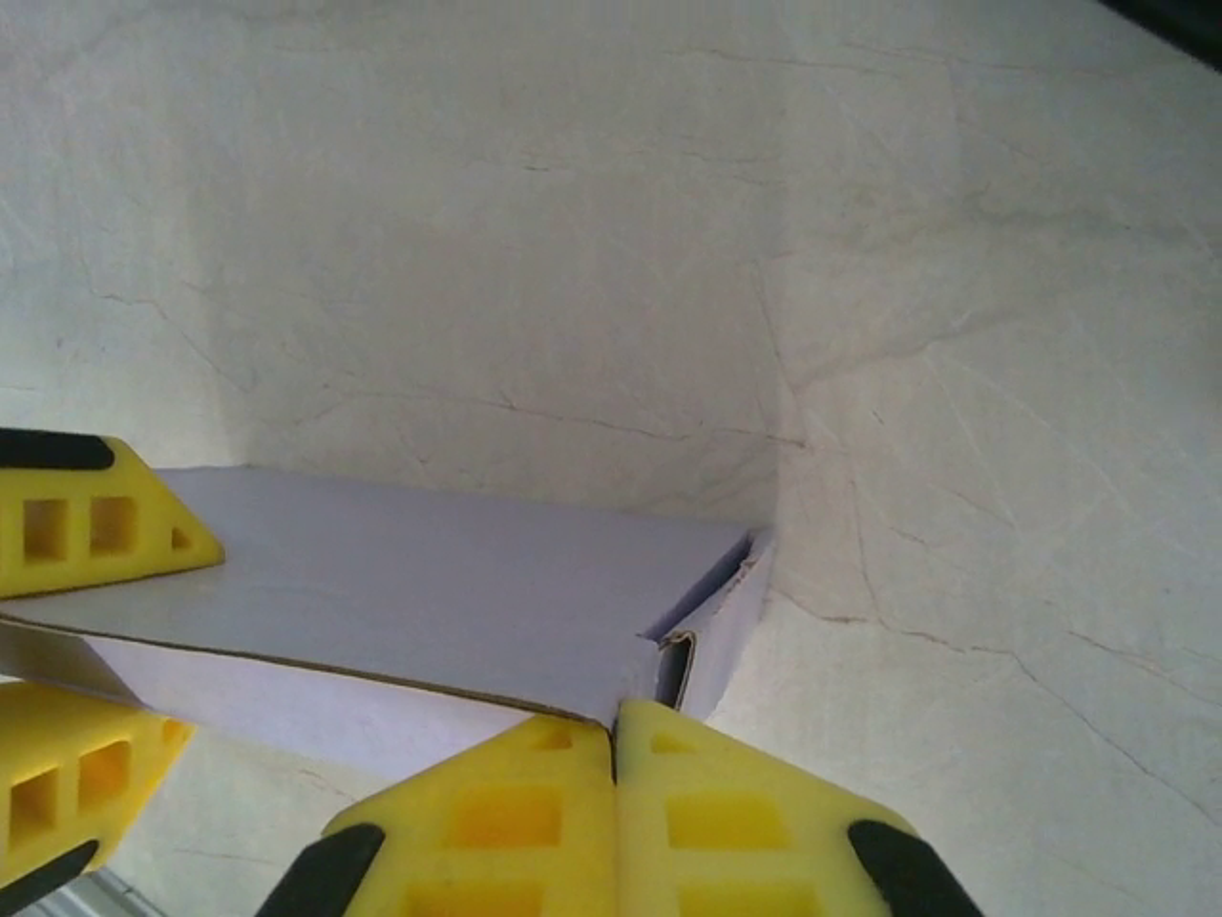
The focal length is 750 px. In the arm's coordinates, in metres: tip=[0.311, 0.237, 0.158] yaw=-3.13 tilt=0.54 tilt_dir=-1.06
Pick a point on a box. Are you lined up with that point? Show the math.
Box: at (358, 658)
Going straight down, the gripper lands at: (742, 578)
Offset right in the image ~ -0.038 m
Offset up in the image ~ 0.007 m, ignoring height (the point only appears below the landing spot because of the viewpoint)
Image right, in the arm's axes = (cos(yaw), sin(yaw)) = (cos(-3.13), sin(-3.13)) = (-1.000, -0.012)
Image up, in the arm's axes = (-sin(yaw), cos(yaw)) = (0.012, -1.000)
Move = offset right * image right + offset up * image up = -0.038 * (-1.000, -0.012) + 0.007 * (0.012, -1.000) = (0.038, -0.007) m
New position = tip + move = (0.311, 0.237) + (0.038, -0.007) = (0.349, 0.230) m
Distance to move = sqrt(0.038**2 + (-0.007)**2) = 0.039 m
Lined up (within 0.02 m)? 0.039 >= 0.02, so no
